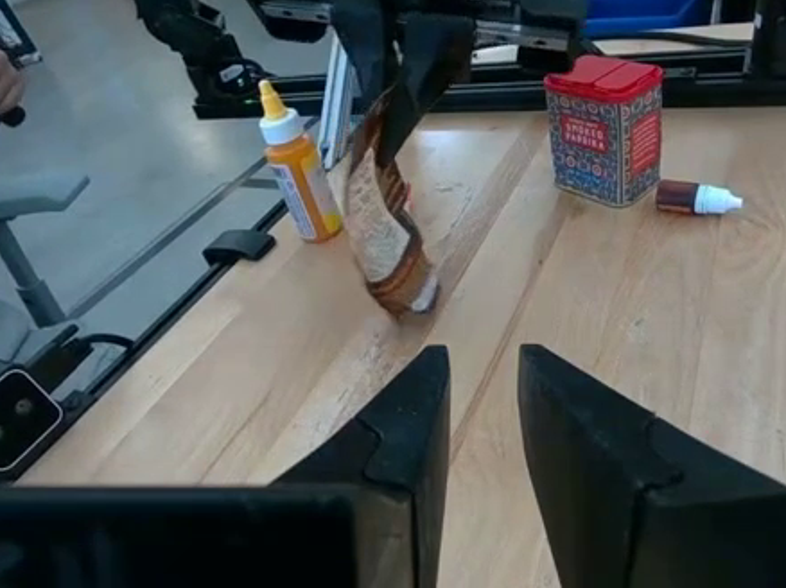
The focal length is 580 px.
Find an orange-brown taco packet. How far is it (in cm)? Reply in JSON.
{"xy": [384, 212], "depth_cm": 31.2}
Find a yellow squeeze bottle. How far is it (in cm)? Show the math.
Location: (296, 169)
Edges: (266, 83), (324, 241)
Size in pixels = sqrt((324 - 266)^2 + (241 - 83)^2) = 168 px
Actual size: about 11.9 cm
Distance from the camera = focal length * actual size / size in pixels = 580 * 11.9 / 168 = 41.1 cm
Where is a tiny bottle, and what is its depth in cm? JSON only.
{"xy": [691, 199], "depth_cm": 35.3}
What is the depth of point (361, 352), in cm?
33.5
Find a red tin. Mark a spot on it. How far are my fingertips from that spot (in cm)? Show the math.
Where the fingertips would meet: at (480, 368), depth: about 10.9 cm
Red tin: at (602, 122), depth: about 35.9 cm
Forward = object depth - fingertip depth = 35.9 - 10.9 = 25.0 cm
Right of the fingertips: about 10.0 cm
Down from the fingertips: about -11.0 cm
Total distance = sqrt(forward^2 + right^2 + down^2) = sqrt(25.0^2 + 10.0^2 + (-11.0)^2) = 29.1 cm
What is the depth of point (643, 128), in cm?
36.1
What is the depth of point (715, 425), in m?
0.25
